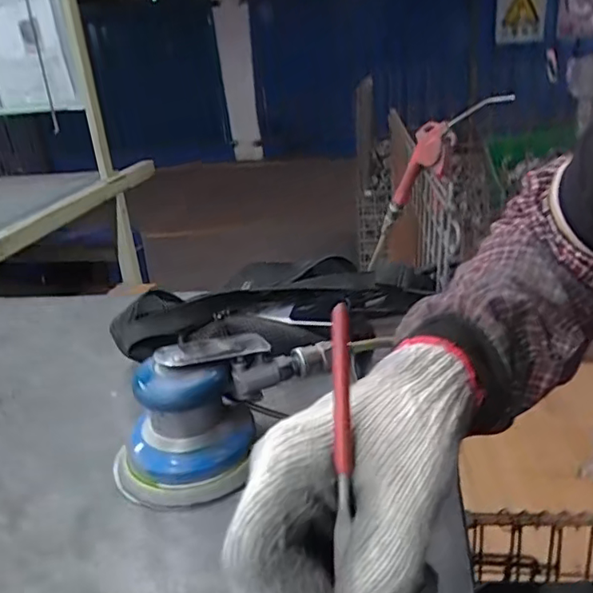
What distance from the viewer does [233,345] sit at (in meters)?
0.436

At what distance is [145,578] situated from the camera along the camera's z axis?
1.157ft

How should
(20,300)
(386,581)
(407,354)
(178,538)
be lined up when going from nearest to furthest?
(386,581)
(407,354)
(178,538)
(20,300)

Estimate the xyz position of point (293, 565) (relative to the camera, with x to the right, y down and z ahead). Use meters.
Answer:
(-0.001, 0.100, 0.211)

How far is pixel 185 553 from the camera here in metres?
0.369

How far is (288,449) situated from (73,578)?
0.222m

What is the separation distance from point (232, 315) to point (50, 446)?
0.660 ft

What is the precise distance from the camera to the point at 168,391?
40.1 centimetres

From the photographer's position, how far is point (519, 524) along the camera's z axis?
2.479 feet

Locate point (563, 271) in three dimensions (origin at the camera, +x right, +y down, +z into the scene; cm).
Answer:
(16.9, -1.6, 35.8)

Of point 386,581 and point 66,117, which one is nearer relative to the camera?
point 386,581

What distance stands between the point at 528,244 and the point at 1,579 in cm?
40.1

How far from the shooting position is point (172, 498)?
40.5 cm

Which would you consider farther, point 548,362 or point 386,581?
point 548,362

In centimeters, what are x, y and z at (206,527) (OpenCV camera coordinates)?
(-6.2, 15.8, 38.8)

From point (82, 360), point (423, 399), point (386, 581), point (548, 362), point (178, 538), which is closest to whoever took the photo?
point (386, 581)

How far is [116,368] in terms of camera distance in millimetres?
616

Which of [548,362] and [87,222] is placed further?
[87,222]

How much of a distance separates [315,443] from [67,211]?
133.9cm

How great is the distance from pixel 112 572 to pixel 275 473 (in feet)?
0.668

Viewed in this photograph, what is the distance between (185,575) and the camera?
1.154 feet

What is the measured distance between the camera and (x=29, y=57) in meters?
1.423

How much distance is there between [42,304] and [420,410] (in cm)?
65.2
